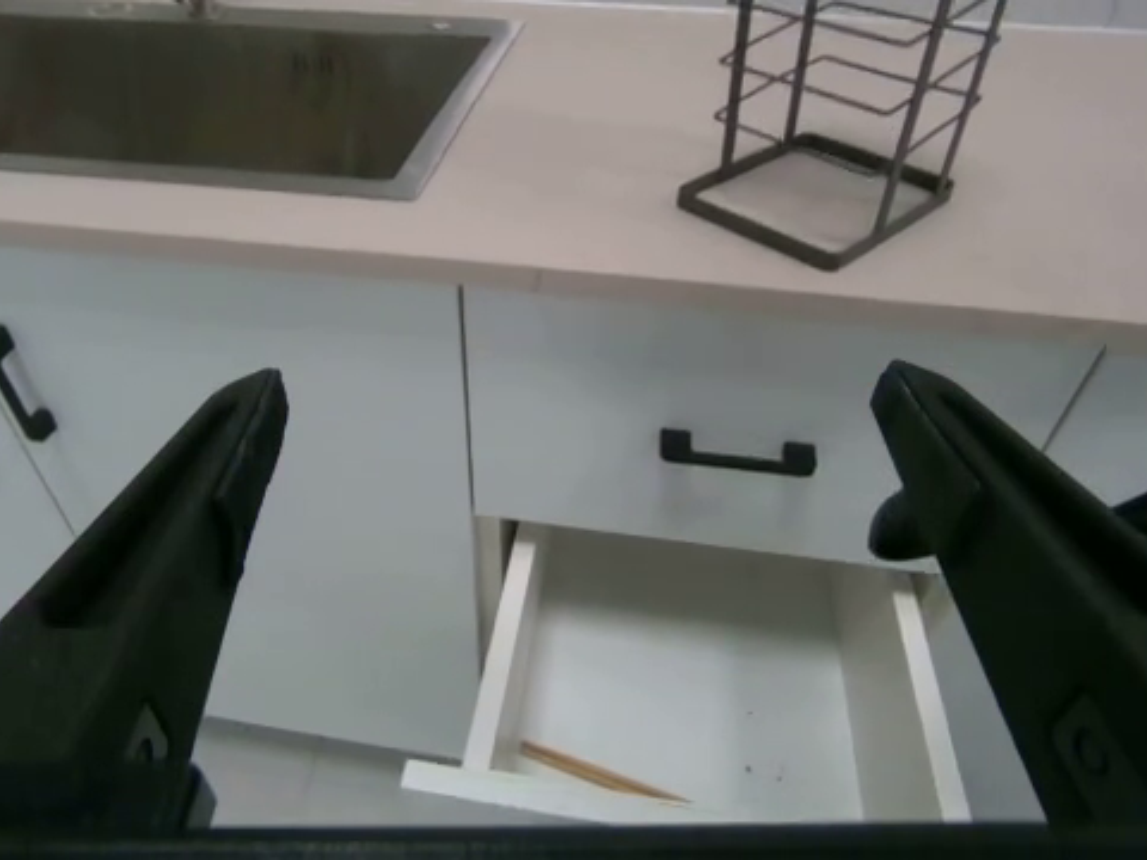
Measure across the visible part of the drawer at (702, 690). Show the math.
Physical span ≈ 32.2 cm
Opposite edges: (486, 663), (945, 721)
Span in pixels = √((945 − 486)² + (721 − 663)²) = 463 px
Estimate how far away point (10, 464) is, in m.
0.67
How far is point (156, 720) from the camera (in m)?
0.09
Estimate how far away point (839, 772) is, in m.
0.65
